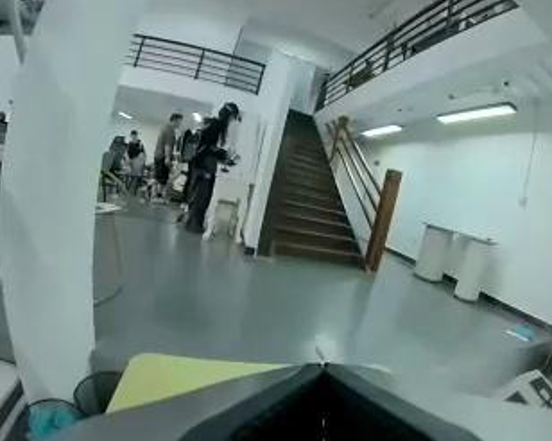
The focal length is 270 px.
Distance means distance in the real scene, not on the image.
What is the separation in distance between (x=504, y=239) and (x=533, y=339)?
4.047 feet

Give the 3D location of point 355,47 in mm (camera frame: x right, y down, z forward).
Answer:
(1660, -3887, 5299)

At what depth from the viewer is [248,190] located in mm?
3059

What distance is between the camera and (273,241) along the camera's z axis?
2.765 m

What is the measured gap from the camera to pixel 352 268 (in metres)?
2.882

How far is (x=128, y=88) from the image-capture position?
522.2 centimetres

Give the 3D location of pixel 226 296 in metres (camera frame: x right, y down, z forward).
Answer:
(-0.325, 0.490, 1.729)

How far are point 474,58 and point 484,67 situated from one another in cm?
16.6

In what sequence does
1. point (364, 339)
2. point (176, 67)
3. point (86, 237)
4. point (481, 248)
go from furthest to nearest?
point (176, 67) > point (481, 248) > point (364, 339) > point (86, 237)

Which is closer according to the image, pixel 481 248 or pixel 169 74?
pixel 481 248

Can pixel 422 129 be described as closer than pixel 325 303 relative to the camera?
No

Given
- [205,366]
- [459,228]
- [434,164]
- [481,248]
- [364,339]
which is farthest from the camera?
[434,164]

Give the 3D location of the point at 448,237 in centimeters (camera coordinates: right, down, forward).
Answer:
(211.4, 20.2, 291.3)

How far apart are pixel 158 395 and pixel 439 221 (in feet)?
12.670

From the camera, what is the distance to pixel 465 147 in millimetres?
3085

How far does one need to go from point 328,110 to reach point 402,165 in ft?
5.944

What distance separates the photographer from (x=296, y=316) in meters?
1.629

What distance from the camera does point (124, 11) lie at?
2.309 ft

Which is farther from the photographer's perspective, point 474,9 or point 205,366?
point 474,9

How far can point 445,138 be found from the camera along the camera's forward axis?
11.234 ft

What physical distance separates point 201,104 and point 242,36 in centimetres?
175.7

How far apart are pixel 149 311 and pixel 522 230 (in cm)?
346.3

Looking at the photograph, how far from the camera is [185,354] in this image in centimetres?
109.7
